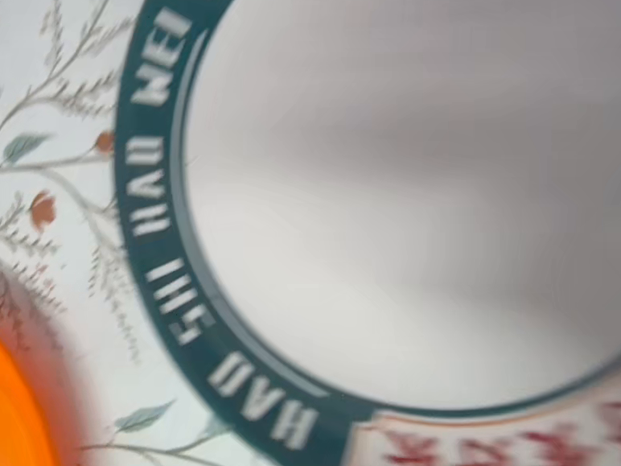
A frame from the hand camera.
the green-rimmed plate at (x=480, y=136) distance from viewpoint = 15.7 centimeters
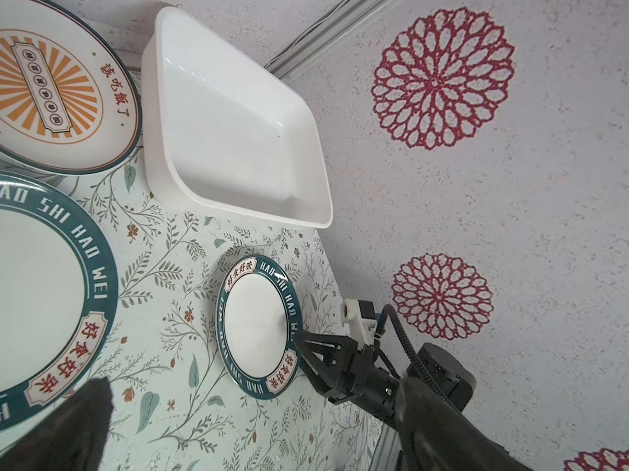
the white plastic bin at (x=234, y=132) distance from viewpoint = 48.0 centimeters
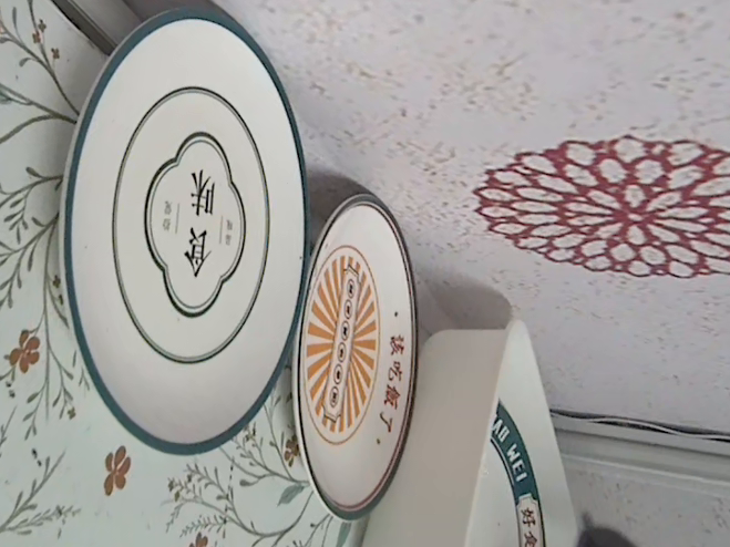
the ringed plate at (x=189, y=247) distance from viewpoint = 33.2 centimeters
